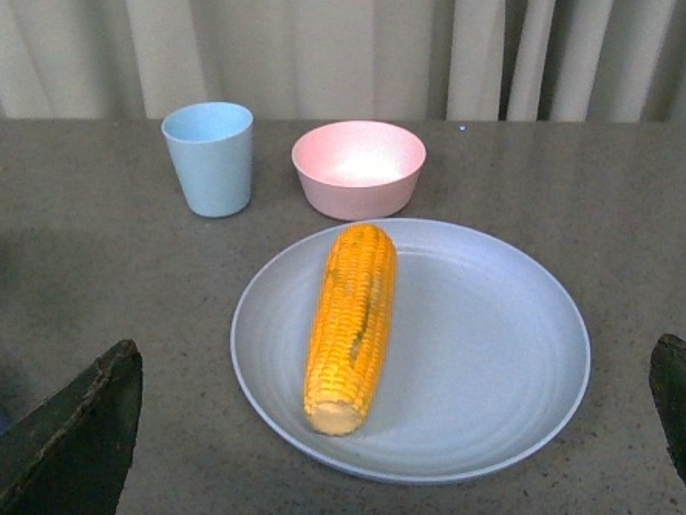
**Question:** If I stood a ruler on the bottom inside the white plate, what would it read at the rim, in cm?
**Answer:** 2.4 cm

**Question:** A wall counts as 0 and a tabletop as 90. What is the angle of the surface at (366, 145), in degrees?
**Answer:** 28°

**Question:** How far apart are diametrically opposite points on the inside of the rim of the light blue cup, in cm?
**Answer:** 7.2 cm

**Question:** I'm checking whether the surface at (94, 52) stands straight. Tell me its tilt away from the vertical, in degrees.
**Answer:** 2°

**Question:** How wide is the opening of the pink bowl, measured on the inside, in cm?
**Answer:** 11.2 cm

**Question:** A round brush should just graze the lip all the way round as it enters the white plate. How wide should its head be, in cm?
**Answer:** 20.5 cm

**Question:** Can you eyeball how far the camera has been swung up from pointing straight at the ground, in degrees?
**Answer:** 53°

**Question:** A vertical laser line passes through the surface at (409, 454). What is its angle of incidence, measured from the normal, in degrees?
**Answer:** 3°

